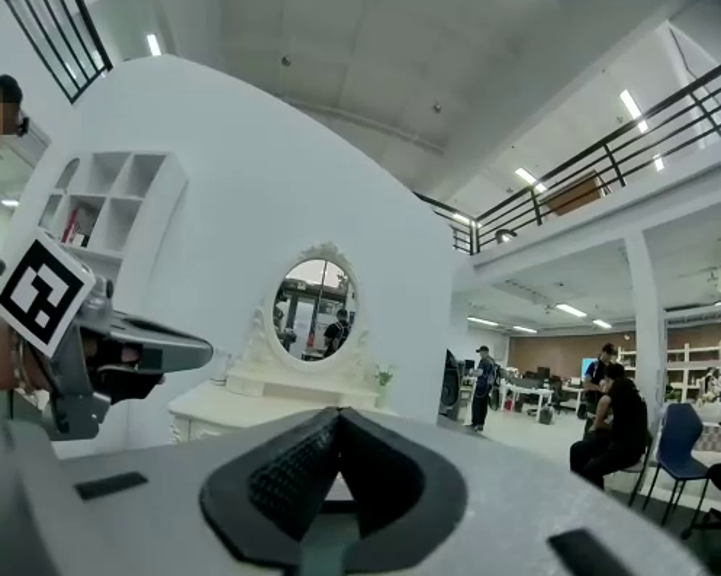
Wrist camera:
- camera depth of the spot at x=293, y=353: 1.10m.
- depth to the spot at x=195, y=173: 1.09m.
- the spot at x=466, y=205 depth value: 5.45m.
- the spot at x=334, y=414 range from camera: 0.10m.
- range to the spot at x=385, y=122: 4.54m.
